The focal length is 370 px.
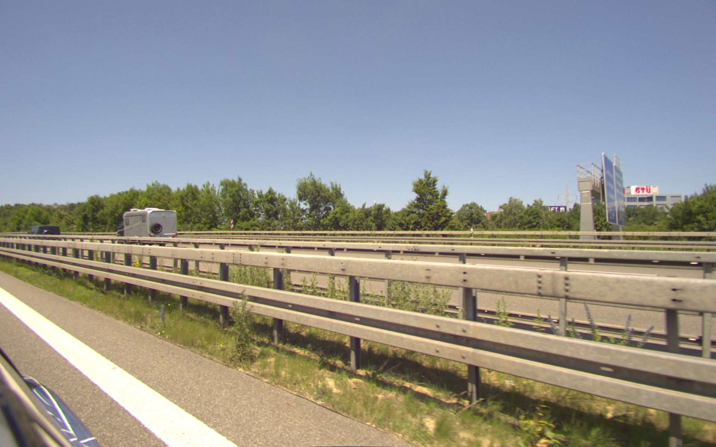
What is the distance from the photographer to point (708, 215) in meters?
31.0

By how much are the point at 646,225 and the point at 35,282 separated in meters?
46.0

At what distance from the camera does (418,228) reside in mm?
27869

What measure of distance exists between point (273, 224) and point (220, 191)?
8.63 metres

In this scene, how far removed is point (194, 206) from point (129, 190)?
20457 millimetres

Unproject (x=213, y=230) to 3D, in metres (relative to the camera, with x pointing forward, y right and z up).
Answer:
(45.27, -16.87, -0.96)

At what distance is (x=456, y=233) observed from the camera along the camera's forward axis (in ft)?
76.7

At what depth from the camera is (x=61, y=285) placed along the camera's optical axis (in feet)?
32.3

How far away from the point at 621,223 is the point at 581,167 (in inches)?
521

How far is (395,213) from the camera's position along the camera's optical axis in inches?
1177

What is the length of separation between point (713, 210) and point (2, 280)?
44.9m

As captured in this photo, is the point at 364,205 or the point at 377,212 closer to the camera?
the point at 377,212

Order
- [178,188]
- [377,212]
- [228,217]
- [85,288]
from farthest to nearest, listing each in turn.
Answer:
[178,188] → [228,217] → [377,212] → [85,288]

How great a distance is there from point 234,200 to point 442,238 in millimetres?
26210

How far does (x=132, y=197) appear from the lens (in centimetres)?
5867

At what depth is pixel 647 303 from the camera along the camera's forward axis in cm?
227

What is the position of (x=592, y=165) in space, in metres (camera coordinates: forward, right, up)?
(24.12, 15.56, 3.57)

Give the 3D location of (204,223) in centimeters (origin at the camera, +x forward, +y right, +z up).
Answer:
(4672, -1861, -13)

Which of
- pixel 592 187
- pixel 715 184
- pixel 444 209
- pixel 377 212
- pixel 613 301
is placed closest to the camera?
pixel 613 301

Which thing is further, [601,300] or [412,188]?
[412,188]

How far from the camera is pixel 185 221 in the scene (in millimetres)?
26723

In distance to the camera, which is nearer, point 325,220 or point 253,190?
point 325,220

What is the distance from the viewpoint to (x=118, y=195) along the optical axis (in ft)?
213
